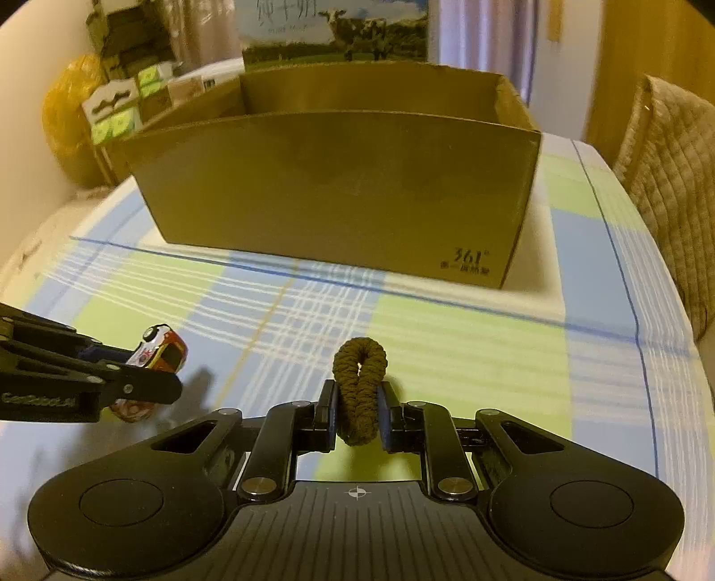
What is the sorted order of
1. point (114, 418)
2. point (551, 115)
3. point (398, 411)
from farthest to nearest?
point (551, 115), point (114, 418), point (398, 411)

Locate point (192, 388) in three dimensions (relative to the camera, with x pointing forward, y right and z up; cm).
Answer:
(20.5, -11.2, -5.3)

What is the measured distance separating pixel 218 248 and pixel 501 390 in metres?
0.27

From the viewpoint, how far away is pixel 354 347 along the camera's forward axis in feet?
0.49

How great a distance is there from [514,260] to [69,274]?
501 millimetres

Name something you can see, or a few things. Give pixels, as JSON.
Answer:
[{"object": "brown knitted hair tie", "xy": [360, 358]}, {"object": "yellow bag", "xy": [67, 125]}]

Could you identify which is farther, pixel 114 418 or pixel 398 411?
pixel 114 418

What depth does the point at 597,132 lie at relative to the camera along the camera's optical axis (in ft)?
1.41

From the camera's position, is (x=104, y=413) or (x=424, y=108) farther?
(x=424, y=108)

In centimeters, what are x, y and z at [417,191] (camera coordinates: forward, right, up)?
(19.8, 3.8, 7.4)

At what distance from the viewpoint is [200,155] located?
0.705 feet

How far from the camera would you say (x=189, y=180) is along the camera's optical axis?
0.781 ft

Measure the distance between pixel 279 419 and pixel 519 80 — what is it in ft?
4.73

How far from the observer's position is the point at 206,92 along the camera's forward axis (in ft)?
0.98

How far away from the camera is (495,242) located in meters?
0.21

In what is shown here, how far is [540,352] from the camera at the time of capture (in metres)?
0.21

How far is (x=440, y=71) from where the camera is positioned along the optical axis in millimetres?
288

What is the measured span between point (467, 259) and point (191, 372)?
213mm
